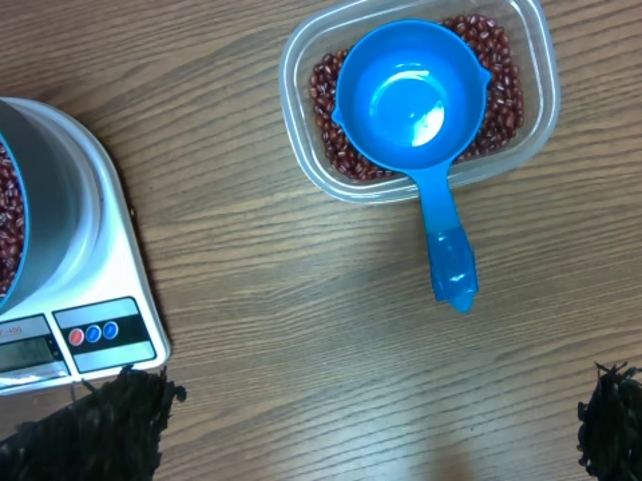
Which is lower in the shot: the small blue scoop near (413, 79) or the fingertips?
The fingertips
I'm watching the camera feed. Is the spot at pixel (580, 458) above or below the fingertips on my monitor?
Below
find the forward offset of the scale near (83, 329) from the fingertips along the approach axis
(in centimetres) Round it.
20
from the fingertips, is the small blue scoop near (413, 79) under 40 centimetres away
Yep
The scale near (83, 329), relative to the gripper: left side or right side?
left
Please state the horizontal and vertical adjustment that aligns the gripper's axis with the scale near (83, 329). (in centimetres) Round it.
left: 23, down: 13
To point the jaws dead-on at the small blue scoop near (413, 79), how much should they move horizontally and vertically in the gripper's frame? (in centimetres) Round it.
right: 2, up: 5
